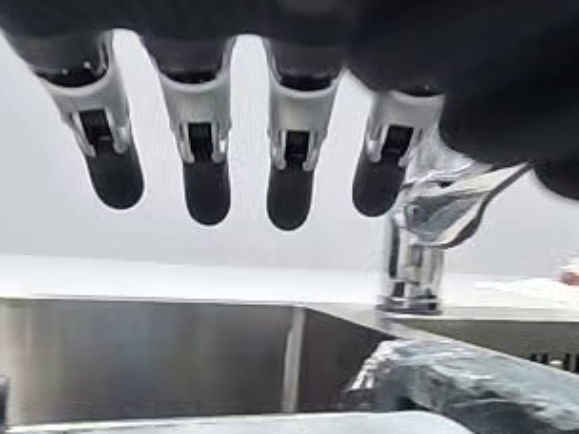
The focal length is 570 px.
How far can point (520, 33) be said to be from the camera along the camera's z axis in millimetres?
63

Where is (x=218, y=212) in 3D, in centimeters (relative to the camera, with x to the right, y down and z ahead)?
(-2.3, -0.2, 18.2)

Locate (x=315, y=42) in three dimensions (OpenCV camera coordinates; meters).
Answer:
(0.004, -0.027, 0.093)

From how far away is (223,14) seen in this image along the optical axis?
3.25 inches

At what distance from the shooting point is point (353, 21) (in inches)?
2.96

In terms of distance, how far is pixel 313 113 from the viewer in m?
0.162

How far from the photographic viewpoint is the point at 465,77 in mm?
71

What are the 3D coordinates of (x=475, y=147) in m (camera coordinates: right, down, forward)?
(0.026, -0.010, 0.081)

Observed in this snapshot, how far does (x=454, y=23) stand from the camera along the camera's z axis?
0.212 ft

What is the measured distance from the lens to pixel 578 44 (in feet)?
0.203

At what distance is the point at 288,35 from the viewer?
0.301 feet

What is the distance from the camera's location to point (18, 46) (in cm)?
9.9
